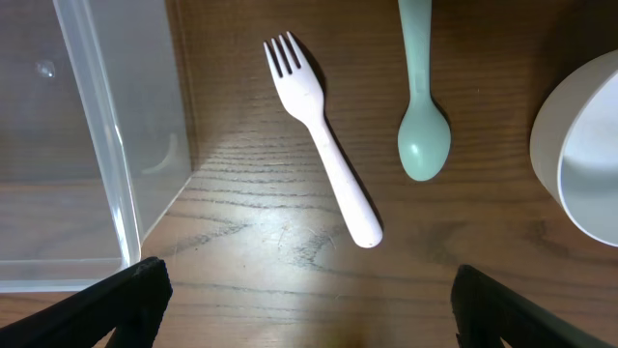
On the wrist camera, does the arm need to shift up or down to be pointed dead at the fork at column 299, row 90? up
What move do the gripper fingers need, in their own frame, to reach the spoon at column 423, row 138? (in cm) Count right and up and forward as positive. (+7.4, +0.8, +11.9)
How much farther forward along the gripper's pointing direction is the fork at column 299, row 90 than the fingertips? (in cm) 12.1
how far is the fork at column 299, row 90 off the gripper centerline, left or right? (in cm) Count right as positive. -0.5
